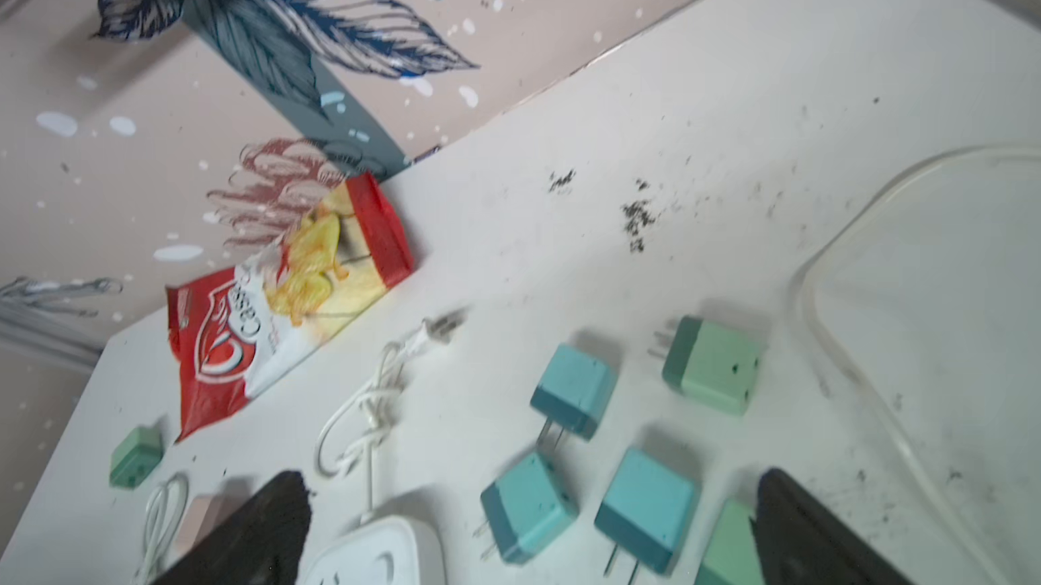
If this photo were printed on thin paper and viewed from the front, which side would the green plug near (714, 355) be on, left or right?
Right
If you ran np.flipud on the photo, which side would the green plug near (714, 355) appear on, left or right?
Right
